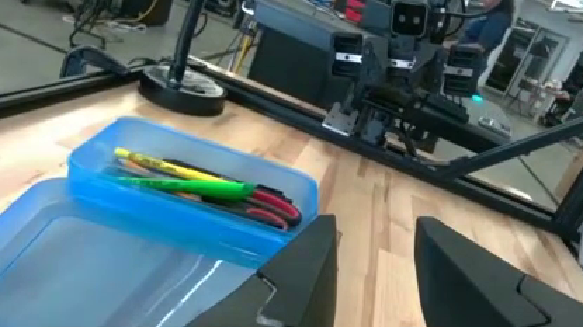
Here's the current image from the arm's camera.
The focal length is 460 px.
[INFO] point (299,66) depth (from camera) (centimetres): 78
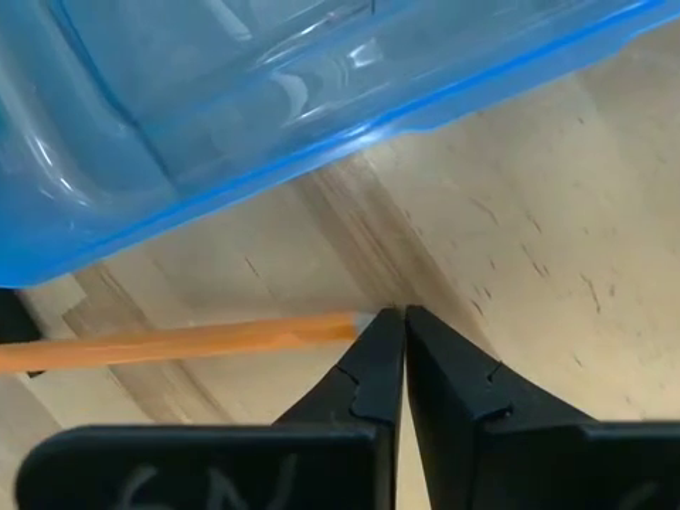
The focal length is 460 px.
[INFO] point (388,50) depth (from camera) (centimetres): 9
